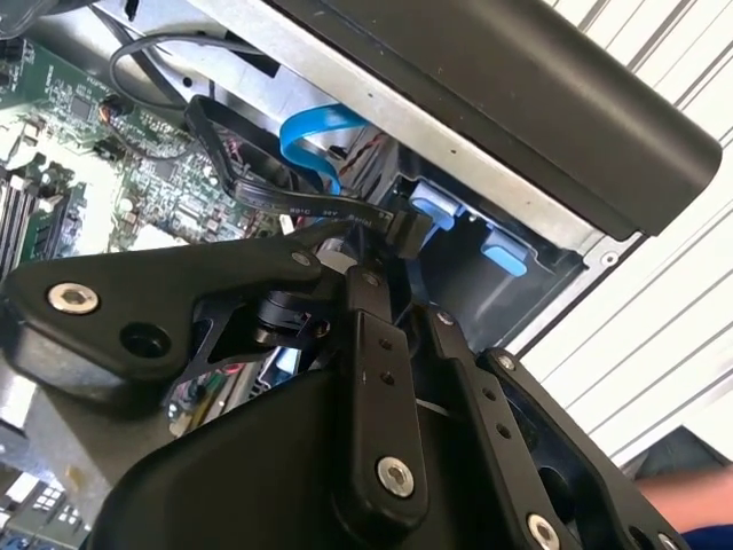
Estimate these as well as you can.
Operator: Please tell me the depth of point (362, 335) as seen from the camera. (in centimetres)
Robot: 9.5 centimetres.
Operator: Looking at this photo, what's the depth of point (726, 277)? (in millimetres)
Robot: 322 millimetres.
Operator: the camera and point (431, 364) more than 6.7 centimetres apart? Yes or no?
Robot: Yes.
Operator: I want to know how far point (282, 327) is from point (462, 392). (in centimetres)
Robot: 4.5 centimetres.
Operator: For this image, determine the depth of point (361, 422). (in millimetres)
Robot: 73 millimetres.
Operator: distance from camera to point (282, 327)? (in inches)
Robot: 4.4 inches.
